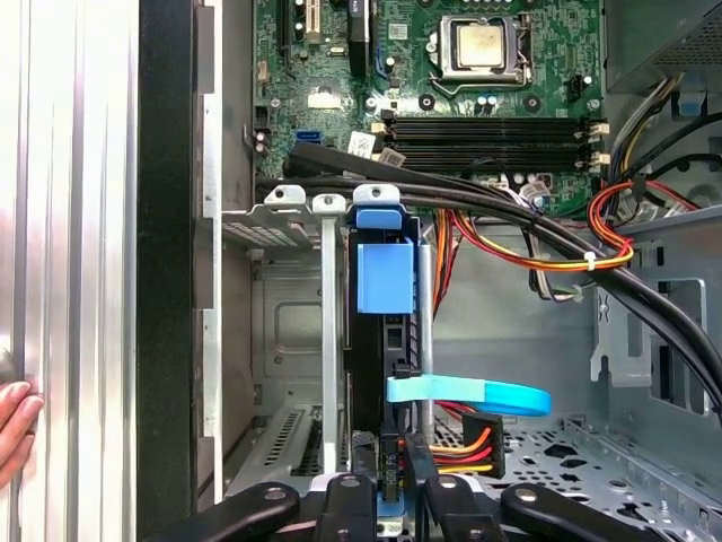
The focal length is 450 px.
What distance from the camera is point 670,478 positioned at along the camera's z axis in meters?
0.224

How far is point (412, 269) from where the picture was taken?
6.56 inches

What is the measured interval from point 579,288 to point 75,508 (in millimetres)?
384

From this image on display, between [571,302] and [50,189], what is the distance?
390 millimetres

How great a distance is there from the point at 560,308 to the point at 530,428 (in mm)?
88

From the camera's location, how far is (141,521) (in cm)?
14.6

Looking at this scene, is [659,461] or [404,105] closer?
[659,461]

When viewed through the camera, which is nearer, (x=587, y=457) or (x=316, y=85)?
(x=587, y=457)

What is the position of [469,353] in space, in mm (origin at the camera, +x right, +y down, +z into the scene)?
(78, 56, 321)

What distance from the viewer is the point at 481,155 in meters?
0.301

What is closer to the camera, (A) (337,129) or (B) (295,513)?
(B) (295,513)

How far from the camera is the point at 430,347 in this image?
17.5 centimetres

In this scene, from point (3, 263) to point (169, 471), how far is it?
0.890 ft

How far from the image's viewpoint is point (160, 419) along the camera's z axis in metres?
0.147

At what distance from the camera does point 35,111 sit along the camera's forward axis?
32.3 cm

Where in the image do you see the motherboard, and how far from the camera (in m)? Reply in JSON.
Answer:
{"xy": [451, 68], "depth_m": 0.307}

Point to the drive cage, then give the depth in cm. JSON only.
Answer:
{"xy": [288, 328], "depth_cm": 31.7}

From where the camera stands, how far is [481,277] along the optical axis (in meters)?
0.324

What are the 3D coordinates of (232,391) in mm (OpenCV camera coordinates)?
(-72, 65, 251)
